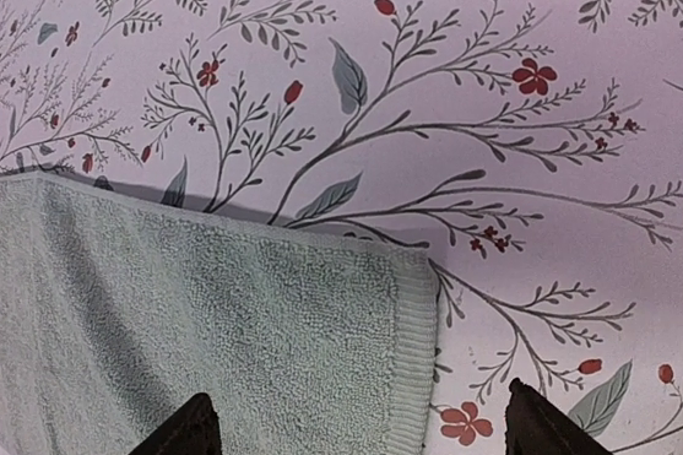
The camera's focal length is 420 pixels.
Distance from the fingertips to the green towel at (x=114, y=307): 163 mm.
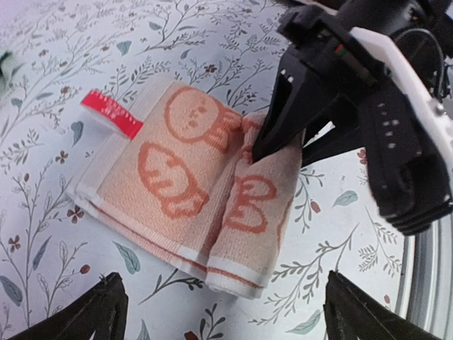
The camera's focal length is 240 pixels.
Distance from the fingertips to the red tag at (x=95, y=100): 143 mm.
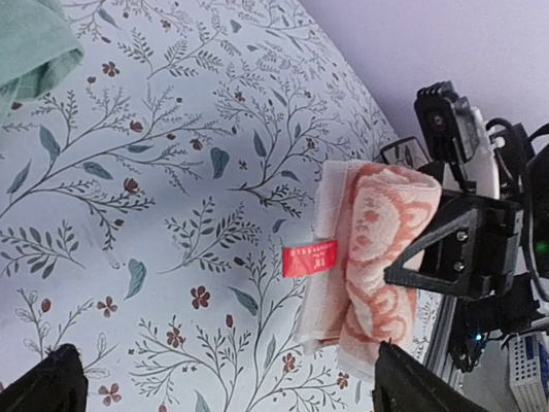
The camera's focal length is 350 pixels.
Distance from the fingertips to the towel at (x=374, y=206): 116 mm.
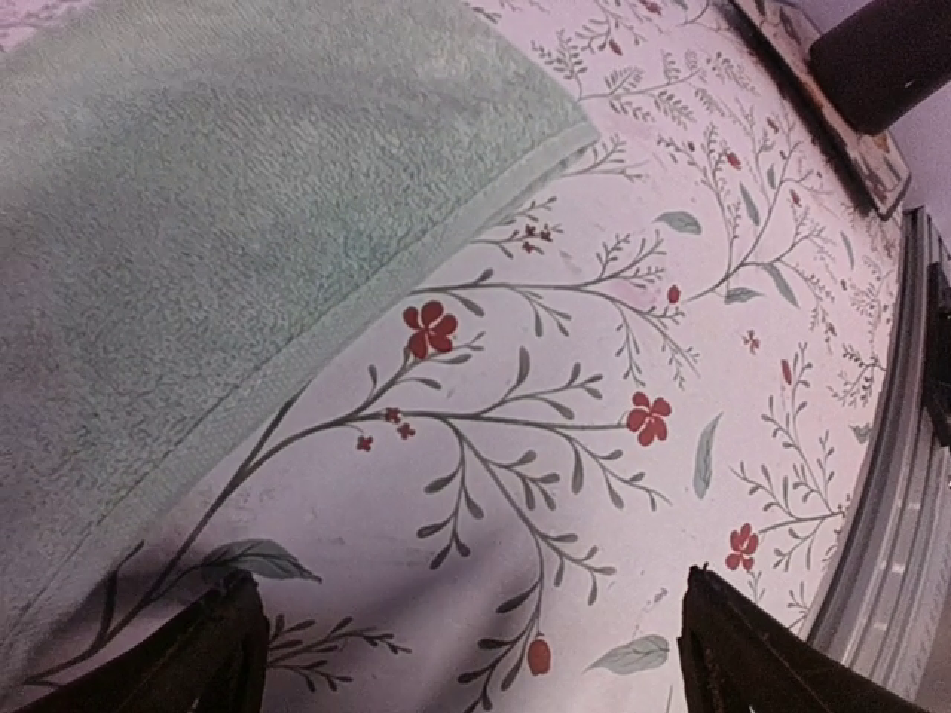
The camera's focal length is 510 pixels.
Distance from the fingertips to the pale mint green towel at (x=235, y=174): 119 mm.
